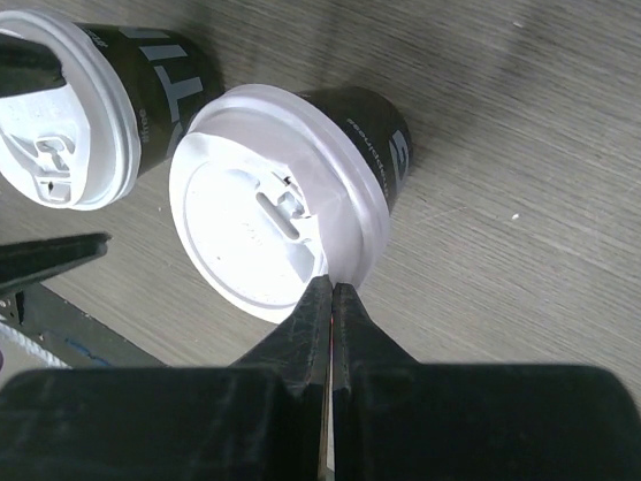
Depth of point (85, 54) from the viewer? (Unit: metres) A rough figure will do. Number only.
0.18
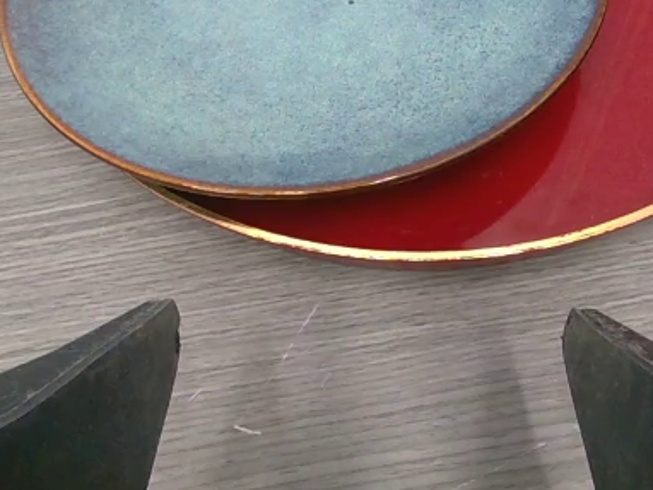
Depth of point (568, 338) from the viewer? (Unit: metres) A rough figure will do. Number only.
0.15
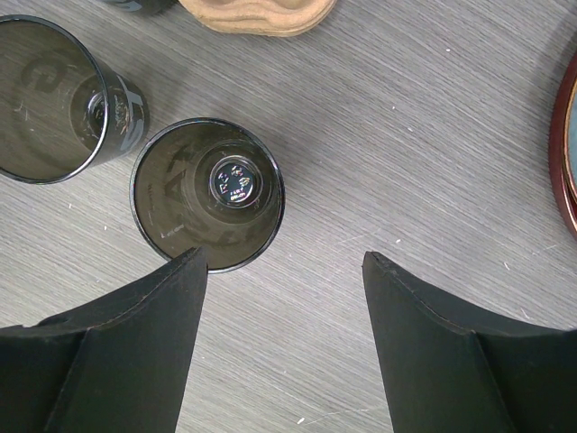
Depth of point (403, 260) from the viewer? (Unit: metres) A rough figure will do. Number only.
0.30
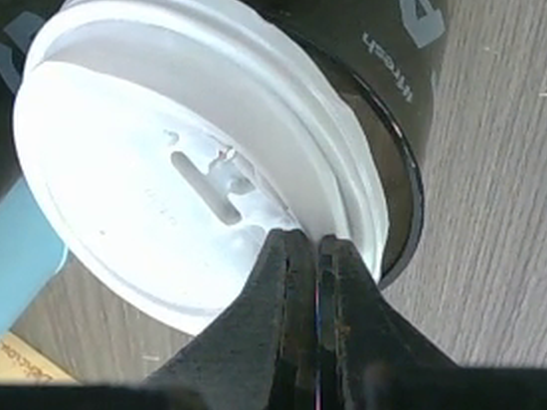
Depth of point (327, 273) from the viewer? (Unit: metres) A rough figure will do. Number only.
0.12
